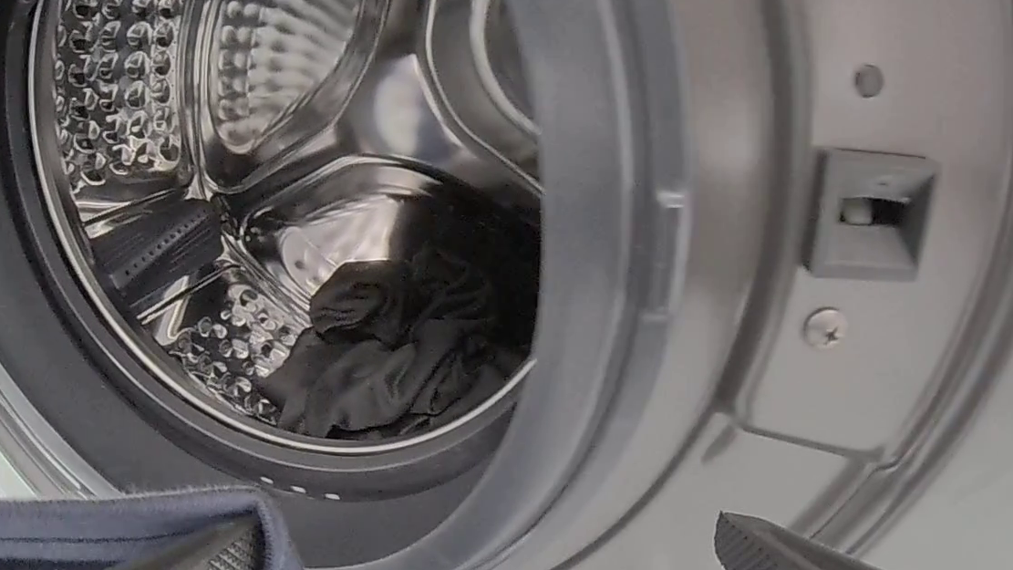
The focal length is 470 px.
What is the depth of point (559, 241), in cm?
7.8
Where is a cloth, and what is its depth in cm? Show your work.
Pixel: (398, 351)
Endpoints: (267, 396), (498, 299)
Span in pixels = sqrt((498 - 267)**2 + (396 - 299)**2) = 251 px
True span ~ 18.9 cm
Distance from the camera = focal length * true span / span in pixels = 470 * 18.9 / 251 = 35.4 cm
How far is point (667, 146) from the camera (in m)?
0.07
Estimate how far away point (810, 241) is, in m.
0.07
